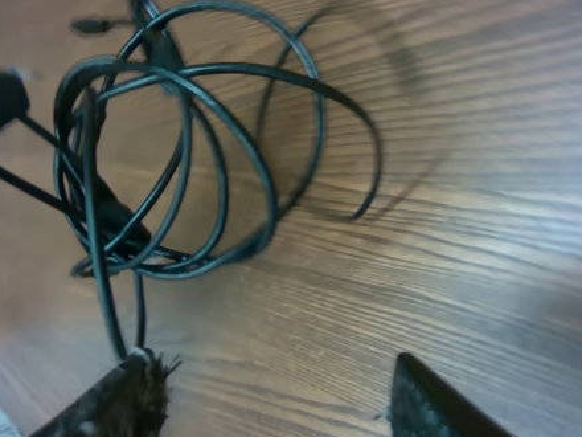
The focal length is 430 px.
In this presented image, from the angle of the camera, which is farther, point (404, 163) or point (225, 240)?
point (225, 240)

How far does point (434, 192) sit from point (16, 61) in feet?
2.521

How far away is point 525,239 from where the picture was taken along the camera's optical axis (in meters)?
0.248

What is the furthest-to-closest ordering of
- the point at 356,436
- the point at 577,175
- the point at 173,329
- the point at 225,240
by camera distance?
the point at 173,329
the point at 225,240
the point at 356,436
the point at 577,175

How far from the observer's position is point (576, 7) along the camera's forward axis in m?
0.236

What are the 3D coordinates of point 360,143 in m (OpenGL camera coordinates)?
(0.051, 0.055, -0.315)

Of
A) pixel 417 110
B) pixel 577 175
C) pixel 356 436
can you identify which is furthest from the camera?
pixel 356 436

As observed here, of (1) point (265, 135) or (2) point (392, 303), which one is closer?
(2) point (392, 303)

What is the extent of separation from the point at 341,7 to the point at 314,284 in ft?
0.704

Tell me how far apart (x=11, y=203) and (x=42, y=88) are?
208 mm

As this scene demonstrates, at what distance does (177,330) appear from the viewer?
435 millimetres

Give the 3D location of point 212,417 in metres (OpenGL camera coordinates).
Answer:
(-0.074, -0.187, -0.402)

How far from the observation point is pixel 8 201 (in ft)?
2.380

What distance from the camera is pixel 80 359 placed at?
556 millimetres

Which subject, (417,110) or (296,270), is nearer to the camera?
(417,110)

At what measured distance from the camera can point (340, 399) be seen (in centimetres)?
31.9

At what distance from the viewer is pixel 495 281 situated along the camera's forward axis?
258 mm

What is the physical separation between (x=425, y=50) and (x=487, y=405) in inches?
8.98

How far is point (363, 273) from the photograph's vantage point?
0.311 meters

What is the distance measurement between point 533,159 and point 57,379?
637mm

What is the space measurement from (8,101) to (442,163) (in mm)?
238

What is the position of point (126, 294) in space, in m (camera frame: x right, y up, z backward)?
(-0.191, -0.088, -0.494)

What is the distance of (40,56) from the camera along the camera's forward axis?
0.666 m
